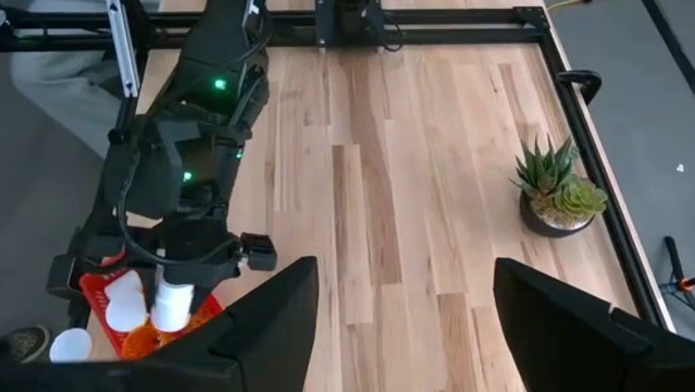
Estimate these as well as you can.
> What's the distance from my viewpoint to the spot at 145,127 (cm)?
Its depth is about 31.9 cm.
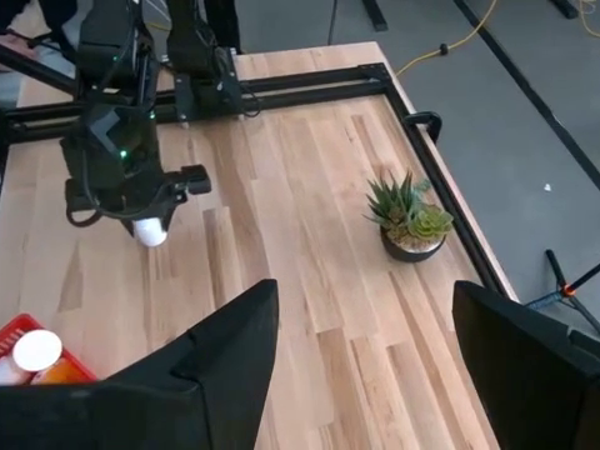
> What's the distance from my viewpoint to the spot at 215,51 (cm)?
Its depth is about 72.9 cm.
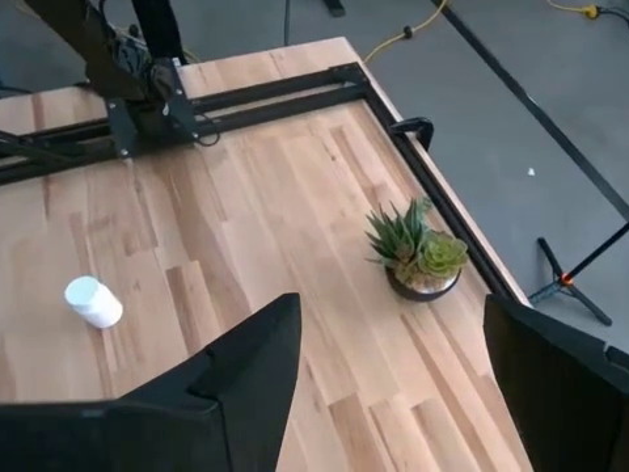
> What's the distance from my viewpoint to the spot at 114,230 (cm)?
Its depth is about 63.1 cm.
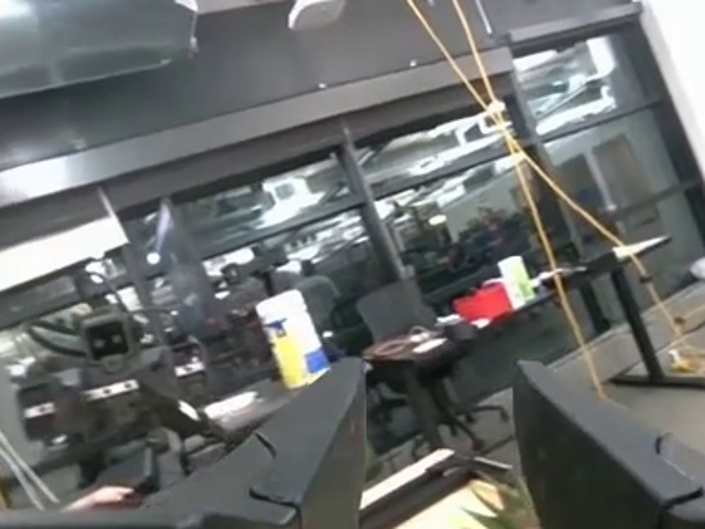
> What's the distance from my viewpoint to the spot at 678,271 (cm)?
Its depth is about 482.8 cm.
